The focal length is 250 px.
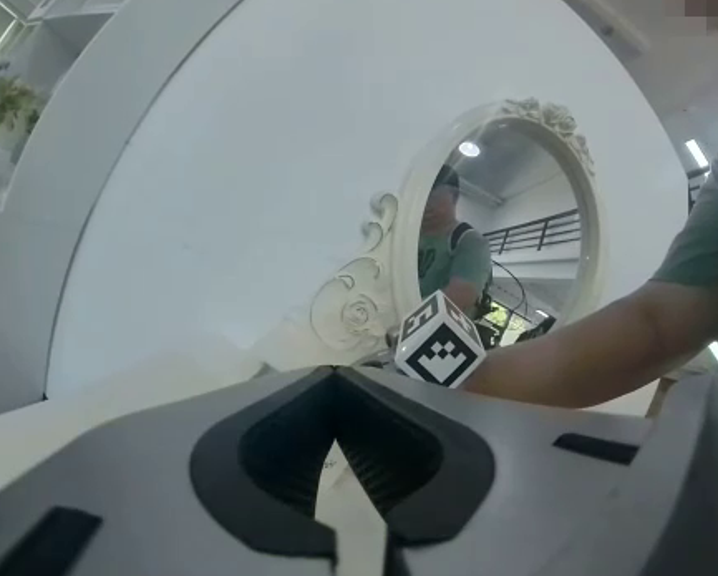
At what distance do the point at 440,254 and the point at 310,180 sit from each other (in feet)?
0.994

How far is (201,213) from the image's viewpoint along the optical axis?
0.457 meters

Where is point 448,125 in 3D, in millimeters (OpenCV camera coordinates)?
(198, -339, 448)

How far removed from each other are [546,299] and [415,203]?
39.1 centimetres

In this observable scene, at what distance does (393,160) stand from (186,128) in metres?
0.505

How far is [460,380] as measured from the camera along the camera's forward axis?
0.776ft

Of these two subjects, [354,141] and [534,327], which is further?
[534,327]

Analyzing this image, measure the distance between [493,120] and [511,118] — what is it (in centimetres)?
5.3

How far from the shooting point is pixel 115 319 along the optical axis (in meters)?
0.471

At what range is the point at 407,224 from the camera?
0.448 metres

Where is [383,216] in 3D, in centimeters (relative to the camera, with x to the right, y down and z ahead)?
(4.8, -13.2, 45.2)

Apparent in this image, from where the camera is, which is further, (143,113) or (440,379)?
(143,113)

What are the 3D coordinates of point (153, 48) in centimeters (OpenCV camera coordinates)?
(-51.3, -57.0, 32.4)

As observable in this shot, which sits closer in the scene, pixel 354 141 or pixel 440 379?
pixel 440 379

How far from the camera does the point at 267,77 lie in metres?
0.439

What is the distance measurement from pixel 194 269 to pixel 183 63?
59.7cm

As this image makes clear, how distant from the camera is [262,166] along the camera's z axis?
45.2 cm

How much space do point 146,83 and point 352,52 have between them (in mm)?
553

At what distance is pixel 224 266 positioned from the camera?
1.519 feet

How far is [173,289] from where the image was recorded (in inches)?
18.32

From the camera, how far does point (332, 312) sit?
0.455m
